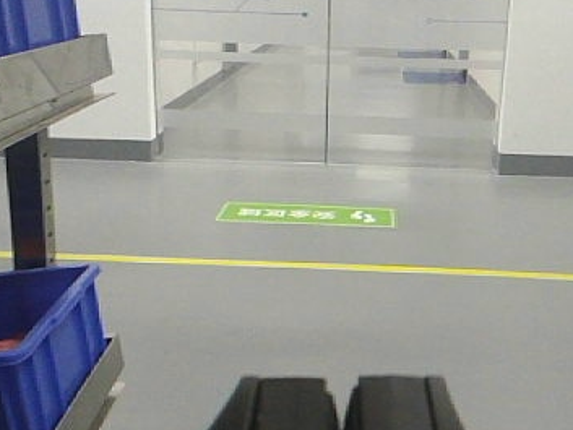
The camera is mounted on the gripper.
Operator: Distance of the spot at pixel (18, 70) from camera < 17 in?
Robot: No
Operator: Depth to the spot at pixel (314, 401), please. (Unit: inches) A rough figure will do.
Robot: 4 in, roughly.
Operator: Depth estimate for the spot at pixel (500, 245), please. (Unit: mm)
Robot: Roughly 3085 mm from the viewpoint.
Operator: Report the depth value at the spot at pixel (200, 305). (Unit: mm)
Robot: It's about 2535 mm away.
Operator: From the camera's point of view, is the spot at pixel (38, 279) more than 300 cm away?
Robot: No
